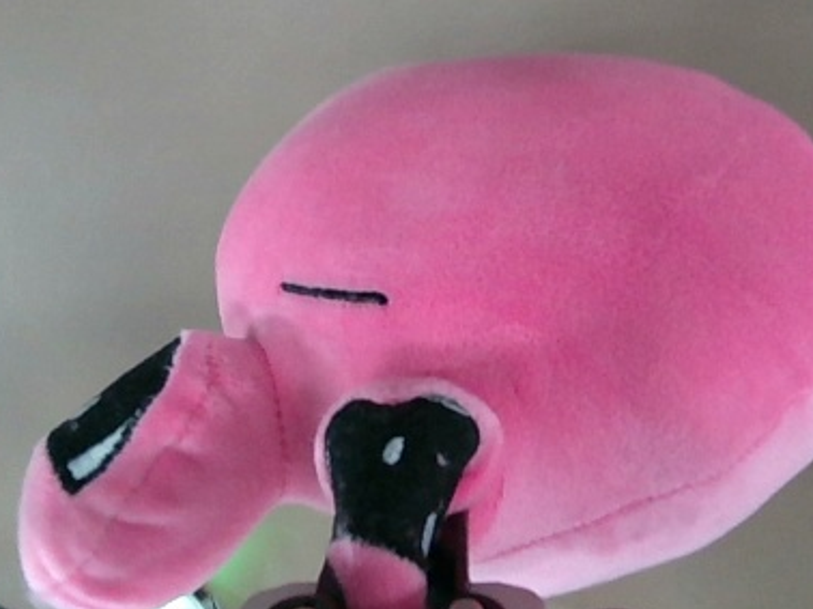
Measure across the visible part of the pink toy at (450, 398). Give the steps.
Actual span ~ 14.7 cm
Edge pixels: (254, 175), (608, 577)
Span in pixels = sqrt((608 - 254)**2 + (577 - 175)**2) = 536 px
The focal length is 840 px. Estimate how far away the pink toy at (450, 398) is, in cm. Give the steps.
Distance = focal length * actual span / span in pixels = 840 * 14.7 / 536 = 23.0 cm
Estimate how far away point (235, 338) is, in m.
0.232
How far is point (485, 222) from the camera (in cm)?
22.3
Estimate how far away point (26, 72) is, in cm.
81.9
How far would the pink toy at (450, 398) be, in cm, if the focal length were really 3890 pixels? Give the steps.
Distance = focal length * actual span / span in pixels = 3890 * 14.7 / 536 = 106.7 cm
